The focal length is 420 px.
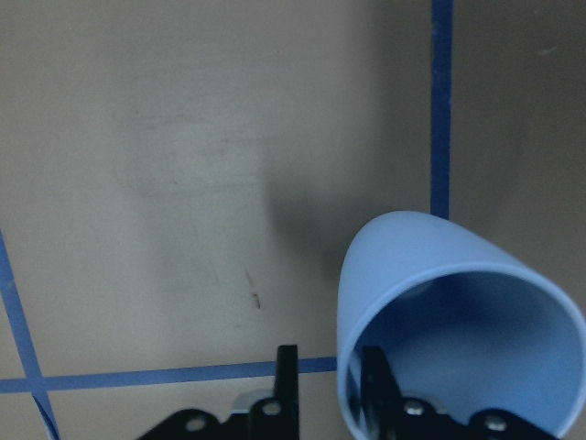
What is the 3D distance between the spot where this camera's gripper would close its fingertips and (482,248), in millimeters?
80

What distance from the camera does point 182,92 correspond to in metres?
0.22

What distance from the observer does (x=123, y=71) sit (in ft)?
0.70

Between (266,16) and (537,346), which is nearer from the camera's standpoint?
(537,346)

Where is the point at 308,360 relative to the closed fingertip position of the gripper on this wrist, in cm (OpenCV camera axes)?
(-0.5, 2.9, 10.1)

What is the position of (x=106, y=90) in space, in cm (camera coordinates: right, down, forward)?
(-9.7, -6.6, 21.7)

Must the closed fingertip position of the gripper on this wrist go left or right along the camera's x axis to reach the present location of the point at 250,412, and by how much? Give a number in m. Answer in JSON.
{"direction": "left", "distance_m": 0.024}

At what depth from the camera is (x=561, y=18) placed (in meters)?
0.21

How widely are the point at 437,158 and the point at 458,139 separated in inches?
0.56

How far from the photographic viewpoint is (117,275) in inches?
9.68

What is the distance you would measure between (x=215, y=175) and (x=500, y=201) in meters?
0.16

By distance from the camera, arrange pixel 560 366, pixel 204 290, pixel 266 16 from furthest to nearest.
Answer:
pixel 204 290, pixel 266 16, pixel 560 366

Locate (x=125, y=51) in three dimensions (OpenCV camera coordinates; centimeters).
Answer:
(-8.6, -8.4, 21.1)

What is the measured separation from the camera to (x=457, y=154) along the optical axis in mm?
226

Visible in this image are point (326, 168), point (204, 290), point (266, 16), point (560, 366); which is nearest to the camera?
point (560, 366)

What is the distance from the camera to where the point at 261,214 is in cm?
23.6

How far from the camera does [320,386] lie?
268mm

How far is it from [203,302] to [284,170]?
9.2 centimetres

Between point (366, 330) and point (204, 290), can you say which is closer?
point (366, 330)

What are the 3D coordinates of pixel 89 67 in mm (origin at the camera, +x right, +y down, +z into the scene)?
(-105, -77, 213)

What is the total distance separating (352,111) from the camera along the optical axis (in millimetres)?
220

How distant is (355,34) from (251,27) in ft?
0.17

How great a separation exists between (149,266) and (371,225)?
12.8cm

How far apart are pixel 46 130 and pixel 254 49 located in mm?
117

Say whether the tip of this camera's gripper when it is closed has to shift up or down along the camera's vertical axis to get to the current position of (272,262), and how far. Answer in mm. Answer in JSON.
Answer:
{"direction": "up", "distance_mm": 34}

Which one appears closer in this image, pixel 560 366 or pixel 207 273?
pixel 560 366

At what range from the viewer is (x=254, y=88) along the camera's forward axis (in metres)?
0.22
